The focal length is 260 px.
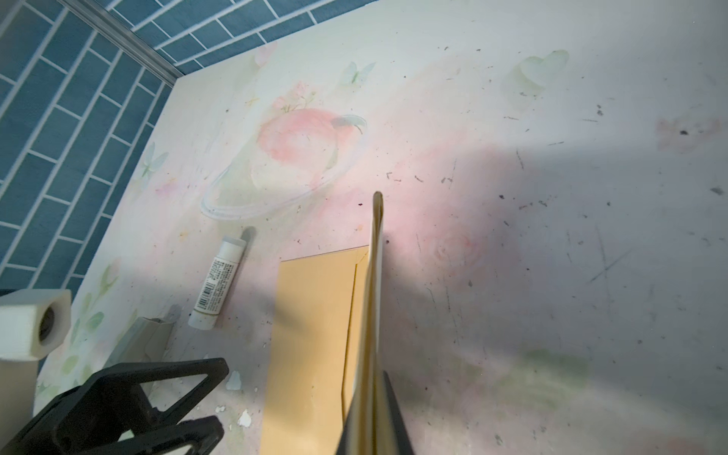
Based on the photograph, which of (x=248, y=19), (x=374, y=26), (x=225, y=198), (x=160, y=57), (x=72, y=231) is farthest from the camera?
(x=160, y=57)

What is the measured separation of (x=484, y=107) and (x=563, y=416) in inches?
8.45

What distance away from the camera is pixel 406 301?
0.201 meters

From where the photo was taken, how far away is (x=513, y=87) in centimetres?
21.7

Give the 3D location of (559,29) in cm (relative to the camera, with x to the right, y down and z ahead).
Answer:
(15.8, -16.5, 21.5)

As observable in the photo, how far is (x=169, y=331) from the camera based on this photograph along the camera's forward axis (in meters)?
0.320

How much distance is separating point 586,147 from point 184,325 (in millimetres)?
434

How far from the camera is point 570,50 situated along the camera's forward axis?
205 millimetres

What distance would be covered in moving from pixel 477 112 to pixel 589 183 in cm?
10.2

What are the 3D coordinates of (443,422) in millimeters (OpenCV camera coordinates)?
(47, 112, 166)

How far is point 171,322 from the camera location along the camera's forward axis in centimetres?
32.8

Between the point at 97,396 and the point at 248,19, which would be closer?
the point at 97,396

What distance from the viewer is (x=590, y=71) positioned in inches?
7.62

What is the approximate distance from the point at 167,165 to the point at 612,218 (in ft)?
2.056

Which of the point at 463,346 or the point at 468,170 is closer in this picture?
the point at 463,346

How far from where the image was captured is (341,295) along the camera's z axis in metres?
0.228

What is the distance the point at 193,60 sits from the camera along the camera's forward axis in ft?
1.898

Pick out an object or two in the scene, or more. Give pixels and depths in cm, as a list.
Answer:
- glue stick (218, 284): 27.9 cm
